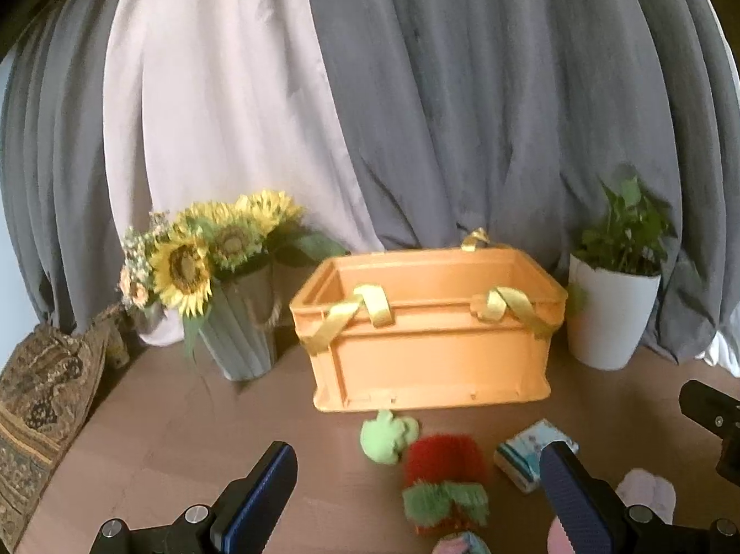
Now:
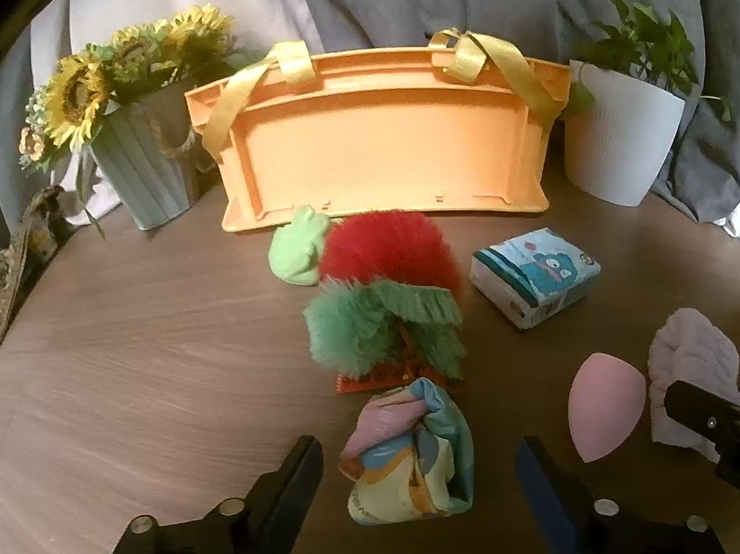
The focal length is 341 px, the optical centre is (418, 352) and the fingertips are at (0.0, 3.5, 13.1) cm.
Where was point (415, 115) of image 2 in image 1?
[458, 342]
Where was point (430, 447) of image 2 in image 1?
out of view
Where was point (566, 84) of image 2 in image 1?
[561, 307]
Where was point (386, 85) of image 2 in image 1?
[439, 326]
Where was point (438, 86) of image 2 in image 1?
[474, 326]
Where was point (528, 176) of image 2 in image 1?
[535, 374]
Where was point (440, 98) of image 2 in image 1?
[475, 331]
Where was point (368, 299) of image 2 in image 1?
[441, 492]
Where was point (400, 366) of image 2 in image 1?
[452, 519]
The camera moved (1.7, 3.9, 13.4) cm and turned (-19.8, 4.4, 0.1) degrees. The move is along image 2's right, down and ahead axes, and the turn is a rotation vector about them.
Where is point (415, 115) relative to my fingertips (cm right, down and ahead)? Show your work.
Same point in image 1: (458, 342)
Lens distortion: too large to triangulate
Estimated depth: about 20.0 cm
Right of the camera: about -0.2 cm
Down from the camera: about -17.0 cm
From the fingertips = (right, down, depth) - fingertips = (-0.2, -17.0, 20.0) - (0.0, 3.5, 13.1) = (-0.2, -20.5, 6.9) cm
Between the fingers? no
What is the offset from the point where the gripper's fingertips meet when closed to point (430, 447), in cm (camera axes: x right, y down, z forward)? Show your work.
Same point in image 1: out of view, so can't triangulate
Estimated depth: about 10.9 cm
Right of the camera = (x - centre x) * depth / focal length = (430 - 418) * 10.9 / 341 = 0.4 cm
Down from the camera = (y - centre y) * depth / focal length = (447 - 352) * 10.9 / 341 = 3.0 cm
From the fingertips = (right, down, depth) - fingertips = (0.4, 3.0, 10.9) - (0.0, 3.5, 13.1) = (0.4, -0.5, -2.2) cm
Between the fingers? yes
